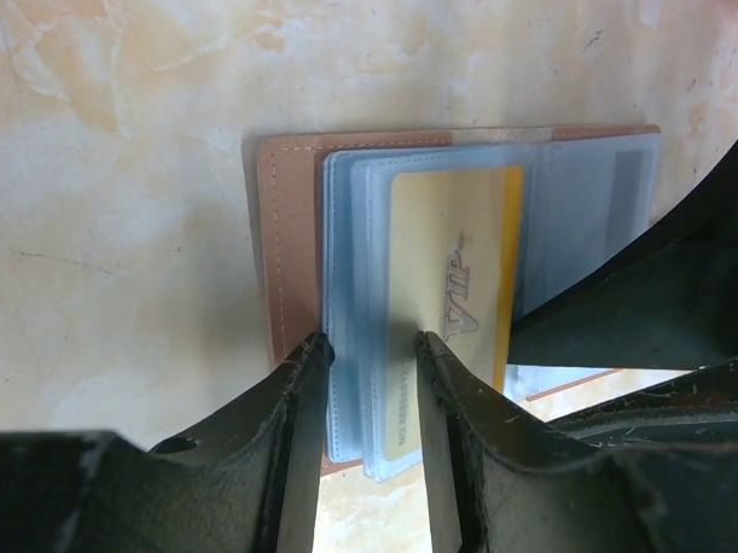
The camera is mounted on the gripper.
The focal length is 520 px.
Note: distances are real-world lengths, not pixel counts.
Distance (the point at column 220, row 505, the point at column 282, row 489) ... 30 mm
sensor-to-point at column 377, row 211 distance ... 140 mm
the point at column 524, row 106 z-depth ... 171 mm
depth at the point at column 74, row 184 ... 116 mm
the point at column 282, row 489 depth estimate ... 74 mm
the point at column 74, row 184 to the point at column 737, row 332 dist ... 193 mm
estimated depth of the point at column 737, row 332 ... 164 mm
